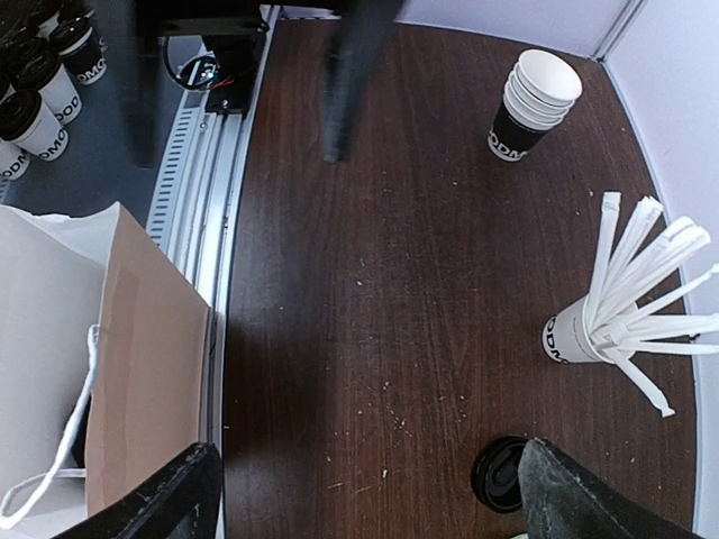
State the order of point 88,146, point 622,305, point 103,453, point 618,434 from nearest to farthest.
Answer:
1. point 103,453
2. point 622,305
3. point 618,434
4. point 88,146

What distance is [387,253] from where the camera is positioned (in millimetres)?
466

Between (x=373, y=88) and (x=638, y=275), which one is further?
(x=373, y=88)

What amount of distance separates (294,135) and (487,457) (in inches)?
18.84

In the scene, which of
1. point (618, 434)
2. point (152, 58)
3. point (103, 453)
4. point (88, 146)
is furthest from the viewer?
point (88, 146)

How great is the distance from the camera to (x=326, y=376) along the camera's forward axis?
0.413m

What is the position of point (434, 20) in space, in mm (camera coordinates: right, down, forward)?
(139, -495, 649)

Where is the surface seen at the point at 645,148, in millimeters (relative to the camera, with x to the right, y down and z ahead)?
(564, -238, 598)

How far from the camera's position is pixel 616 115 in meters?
0.601

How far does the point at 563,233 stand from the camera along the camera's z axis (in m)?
0.499

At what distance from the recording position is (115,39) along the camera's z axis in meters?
0.098

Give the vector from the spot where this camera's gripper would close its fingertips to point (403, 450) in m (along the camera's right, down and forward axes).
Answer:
(0.042, 0.151, 0.300)

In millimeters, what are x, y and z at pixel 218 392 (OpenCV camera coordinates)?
(-166, 143, 396)

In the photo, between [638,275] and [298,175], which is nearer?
[638,275]

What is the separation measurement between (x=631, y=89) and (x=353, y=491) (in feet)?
2.912

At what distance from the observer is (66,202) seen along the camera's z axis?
45.1cm

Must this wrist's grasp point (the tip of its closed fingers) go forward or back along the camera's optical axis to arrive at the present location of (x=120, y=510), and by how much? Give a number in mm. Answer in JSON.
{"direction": "back", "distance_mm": 37}

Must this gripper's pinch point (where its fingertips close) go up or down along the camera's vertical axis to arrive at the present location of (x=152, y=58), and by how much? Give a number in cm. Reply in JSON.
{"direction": "up", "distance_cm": 14.5}

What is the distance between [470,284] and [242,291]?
27.7cm

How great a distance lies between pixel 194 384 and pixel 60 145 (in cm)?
46.2

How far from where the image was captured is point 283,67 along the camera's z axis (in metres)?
0.556

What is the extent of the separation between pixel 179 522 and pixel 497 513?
43.1cm

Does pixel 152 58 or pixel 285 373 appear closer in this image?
pixel 152 58

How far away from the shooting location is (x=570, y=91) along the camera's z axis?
38.2 centimetres

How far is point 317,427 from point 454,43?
0.668 m

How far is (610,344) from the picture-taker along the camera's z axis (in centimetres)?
35.0

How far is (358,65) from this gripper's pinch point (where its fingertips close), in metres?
0.138
